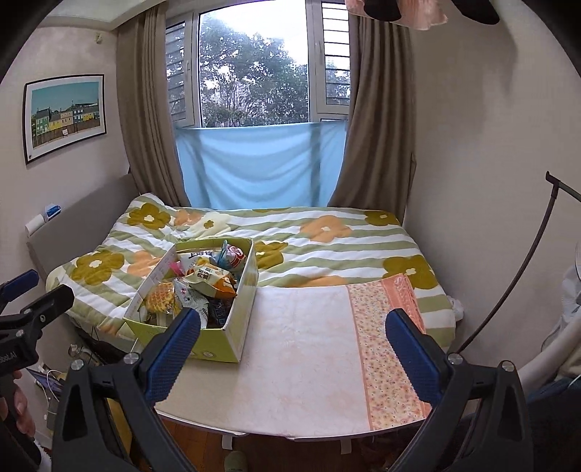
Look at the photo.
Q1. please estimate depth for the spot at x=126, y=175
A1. 1384 mm

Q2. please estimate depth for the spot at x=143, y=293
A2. 446 mm

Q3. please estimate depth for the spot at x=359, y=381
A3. 372 mm

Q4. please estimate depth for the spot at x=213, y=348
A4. 372 mm

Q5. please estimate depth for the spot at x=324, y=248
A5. 1125 mm

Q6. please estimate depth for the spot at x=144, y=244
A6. 1083 mm

